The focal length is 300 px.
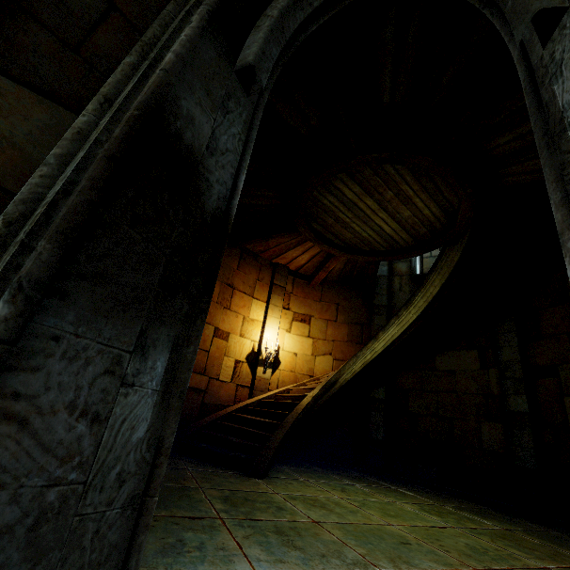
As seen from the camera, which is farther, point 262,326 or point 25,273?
point 262,326

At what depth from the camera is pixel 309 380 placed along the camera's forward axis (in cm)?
894

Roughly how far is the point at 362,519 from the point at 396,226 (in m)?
5.57

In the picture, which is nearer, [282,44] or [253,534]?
[282,44]

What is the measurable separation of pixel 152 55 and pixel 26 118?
90 cm

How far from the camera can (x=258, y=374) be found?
28.5 feet

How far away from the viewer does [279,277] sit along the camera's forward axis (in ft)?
32.7

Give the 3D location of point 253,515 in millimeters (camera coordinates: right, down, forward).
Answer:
(-344, 2533, 3312)

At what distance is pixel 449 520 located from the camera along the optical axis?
4534mm

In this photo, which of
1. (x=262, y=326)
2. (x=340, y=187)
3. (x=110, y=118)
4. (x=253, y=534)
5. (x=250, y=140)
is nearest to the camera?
(x=110, y=118)

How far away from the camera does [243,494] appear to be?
13.4 feet

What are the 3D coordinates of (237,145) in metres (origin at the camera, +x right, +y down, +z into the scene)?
(-0.26, -0.78, 1.67)

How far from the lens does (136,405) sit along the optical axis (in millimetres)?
1049

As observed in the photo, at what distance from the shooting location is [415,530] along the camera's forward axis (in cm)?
379

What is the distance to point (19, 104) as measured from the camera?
161cm

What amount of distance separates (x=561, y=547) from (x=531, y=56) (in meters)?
5.95

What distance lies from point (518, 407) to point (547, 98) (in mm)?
7826

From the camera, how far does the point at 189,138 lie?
4.36 feet

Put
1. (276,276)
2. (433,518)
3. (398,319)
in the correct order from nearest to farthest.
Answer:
(433,518) < (398,319) < (276,276)

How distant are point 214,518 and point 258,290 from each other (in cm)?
685

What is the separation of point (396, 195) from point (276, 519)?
567 cm

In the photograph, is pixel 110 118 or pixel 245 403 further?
pixel 245 403

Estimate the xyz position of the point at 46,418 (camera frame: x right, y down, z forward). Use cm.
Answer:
(-64, 35, 80)
